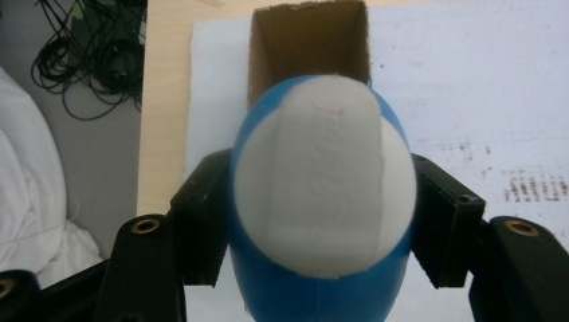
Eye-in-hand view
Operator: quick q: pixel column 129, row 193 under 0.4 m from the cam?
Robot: no
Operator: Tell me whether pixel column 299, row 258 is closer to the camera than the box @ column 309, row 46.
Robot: yes
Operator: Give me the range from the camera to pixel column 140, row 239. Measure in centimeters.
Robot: About 6.6 cm from the camera.
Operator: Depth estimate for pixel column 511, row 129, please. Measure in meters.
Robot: Depth: 0.364 m.
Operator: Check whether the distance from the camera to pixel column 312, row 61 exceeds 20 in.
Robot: no
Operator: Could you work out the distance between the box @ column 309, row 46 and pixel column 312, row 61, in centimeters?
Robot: They're about 2.7 cm apart.
